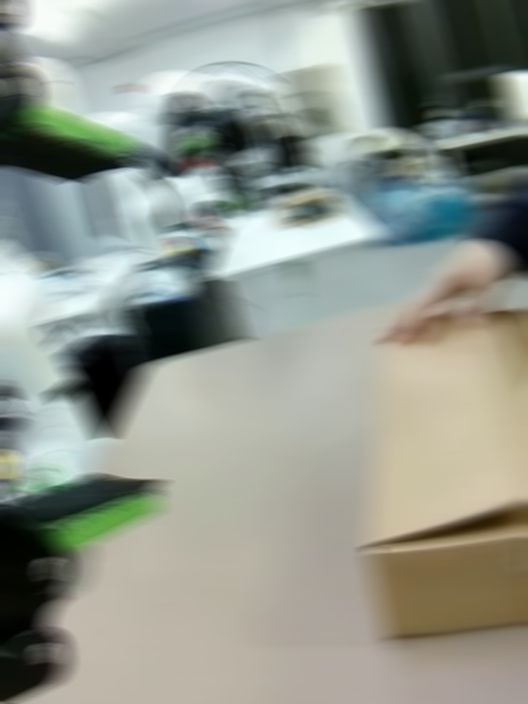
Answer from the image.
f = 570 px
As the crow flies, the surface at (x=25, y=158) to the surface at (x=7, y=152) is 0.7 centimetres.
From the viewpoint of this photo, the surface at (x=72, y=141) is 11.2 centimetres away.
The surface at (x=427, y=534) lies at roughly 33.4 centimetres from the camera.
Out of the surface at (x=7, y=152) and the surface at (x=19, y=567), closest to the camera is the surface at (x=19, y=567).
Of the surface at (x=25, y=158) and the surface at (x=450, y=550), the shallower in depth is the surface at (x=25, y=158).
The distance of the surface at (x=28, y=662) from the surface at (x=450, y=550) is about 28.7 centimetres.
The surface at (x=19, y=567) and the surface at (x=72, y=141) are 8.7 centimetres apart.
